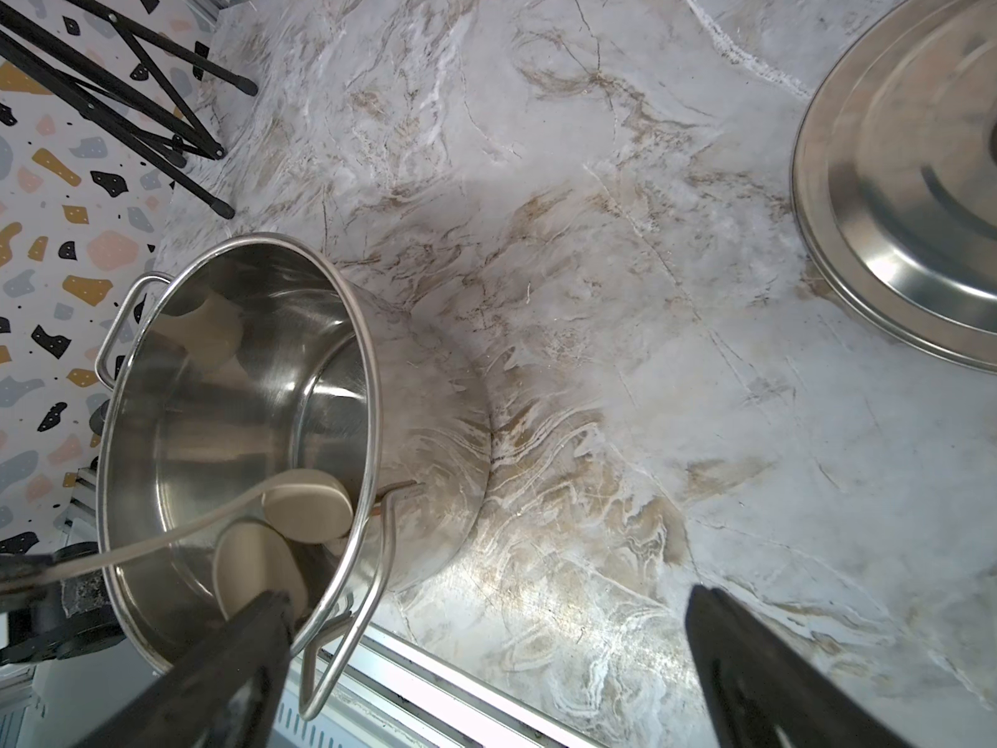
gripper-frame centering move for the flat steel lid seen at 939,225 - Right: 273 millimeters and up: 48 millimeters.
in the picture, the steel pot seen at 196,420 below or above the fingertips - Above.
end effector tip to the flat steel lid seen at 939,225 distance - 347 millimeters.
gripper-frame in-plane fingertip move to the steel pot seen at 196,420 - Left: 275 millimeters and down: 120 millimeters.
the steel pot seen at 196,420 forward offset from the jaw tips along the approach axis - 259 millimeters.
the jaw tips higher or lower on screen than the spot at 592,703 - Higher.
